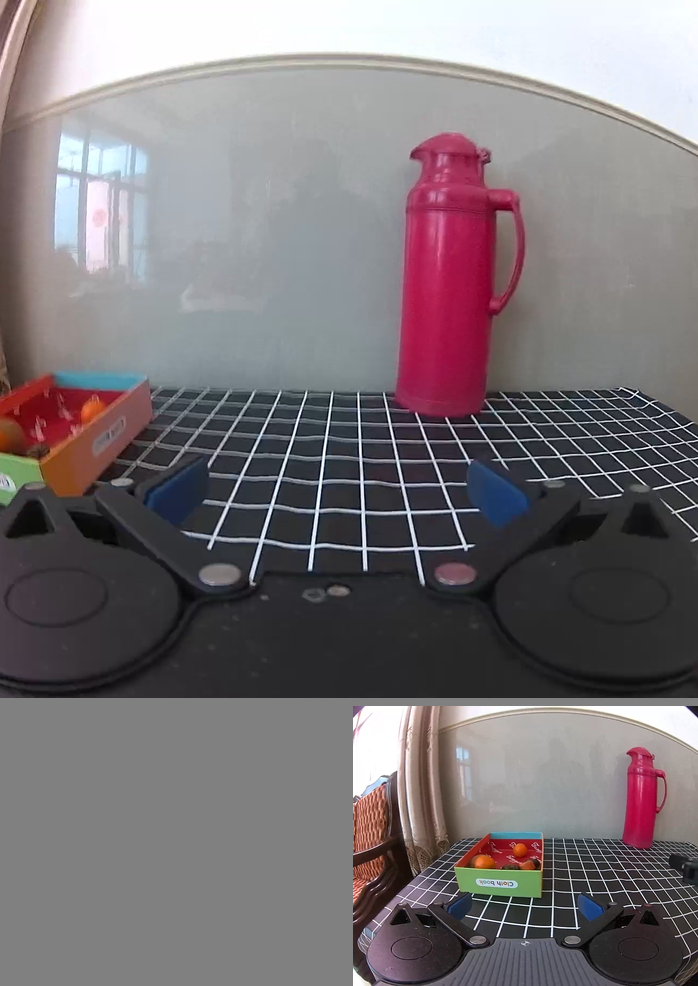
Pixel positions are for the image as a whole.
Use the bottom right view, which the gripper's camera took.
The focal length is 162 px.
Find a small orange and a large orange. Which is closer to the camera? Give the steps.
Small orange: pixel (520, 849), depth: about 45.0 cm
Large orange: pixel (484, 862), depth: about 30.7 cm
Compare the depths: 30.7 < 45.0
Closer to the camera: large orange
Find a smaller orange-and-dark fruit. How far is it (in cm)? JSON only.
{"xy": [530, 865], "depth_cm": 36.0}
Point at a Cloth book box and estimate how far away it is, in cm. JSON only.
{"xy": [499, 884], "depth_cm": 28.8}
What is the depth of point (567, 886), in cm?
32.9
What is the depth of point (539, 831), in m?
0.662
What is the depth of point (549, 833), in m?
0.659
